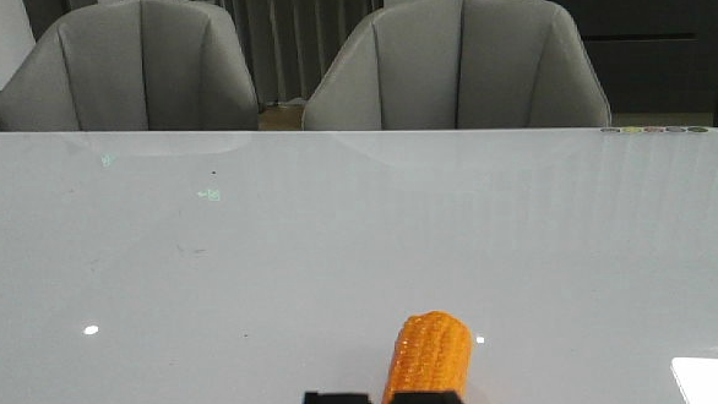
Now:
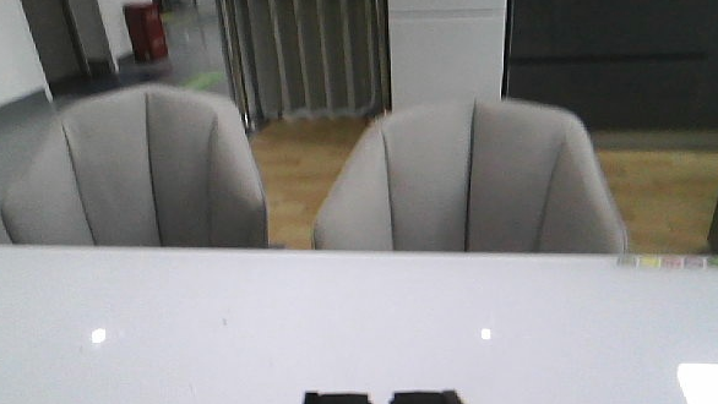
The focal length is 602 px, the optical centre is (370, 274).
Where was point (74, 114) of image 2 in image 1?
[69, 20]
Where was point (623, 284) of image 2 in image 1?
[607, 143]
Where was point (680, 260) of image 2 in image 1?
[663, 128]
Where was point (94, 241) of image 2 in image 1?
hidden
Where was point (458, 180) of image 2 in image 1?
[448, 72]
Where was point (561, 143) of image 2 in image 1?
[548, 31]
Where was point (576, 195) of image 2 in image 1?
[563, 77]
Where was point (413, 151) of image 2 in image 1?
[403, 41]
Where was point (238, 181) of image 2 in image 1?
[230, 80]
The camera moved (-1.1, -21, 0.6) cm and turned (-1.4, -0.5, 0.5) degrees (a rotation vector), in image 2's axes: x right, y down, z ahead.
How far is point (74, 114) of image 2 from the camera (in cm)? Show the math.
Same point in image 1: (69, 20)
Lens distortion: small
Corrected for the turn = (69, 20) rotated by (1.4, 0.5, -0.5) degrees = (70, 6)
Disparity in y = 6 - 114 = -108 px
Pixels from centre = 6 - 274 = -268 px
Depth = (focal length * move down - pixels from centre * move ahead) / disparity = (602 * (-21) - (-268) * 0.6) / (-108) = (-12642 - (-160.8)) / (-108) = -12481.2 / (-108) = 115.6 cm
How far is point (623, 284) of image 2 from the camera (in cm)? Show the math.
Same point in image 1: (607, 143)
Lens distortion: small
Corrected for the turn = (607, 143) rotated by (1.4, 0.5, -0.5) degrees = (613, 125)
Disparity in y = 125 - 284 = -159 px
Pixels from centre = 125 - 274 = -149 px
Depth = (focal length * move down - pixels from centre * move ahead) / disparity = (602 * (-21) - (-149) * 0.6) / (-159) = (-12642 - (-89.4)) / (-159) = -12552.6 / (-159) = 78.9 cm
